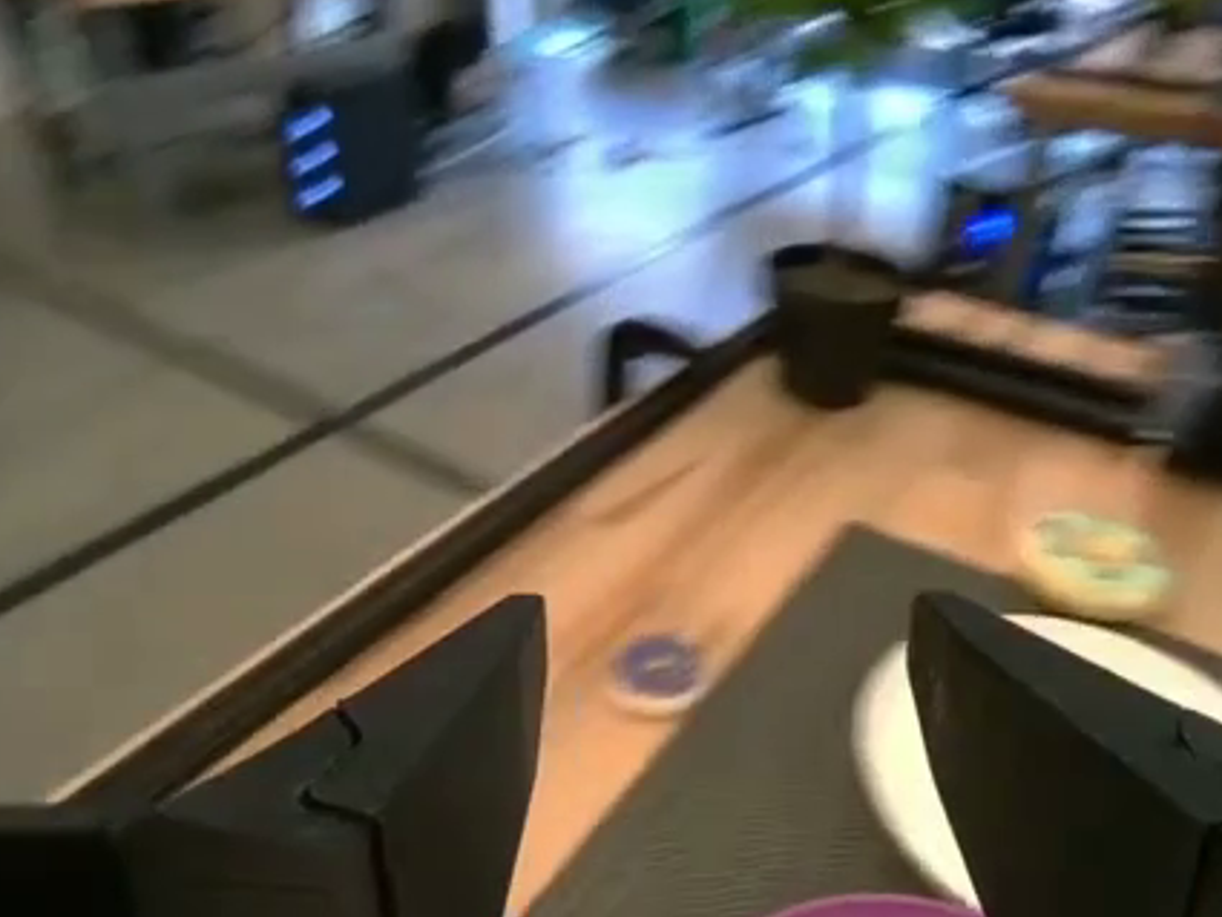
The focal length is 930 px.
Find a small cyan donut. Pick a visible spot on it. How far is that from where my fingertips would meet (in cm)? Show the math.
Where the fingertips would meet: pixel (737, 641), depth ≈ 11.0 cm
Small cyan donut: pixel (659, 679), depth ≈ 47.5 cm
Ahead = object depth − fingertip depth = 47.5 − 11.0 = 36.5 cm
Right of the fingertips ≈ -0.6 cm
Down from the fingertips ≈ 8.3 cm
Straight-line distance = √(ahead² + right² + down²) = √(36.5² + (-0.6)² + 8.3²) = 37.4 cm
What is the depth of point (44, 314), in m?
2.69
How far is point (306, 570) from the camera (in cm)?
179.8
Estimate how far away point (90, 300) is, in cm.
278.0
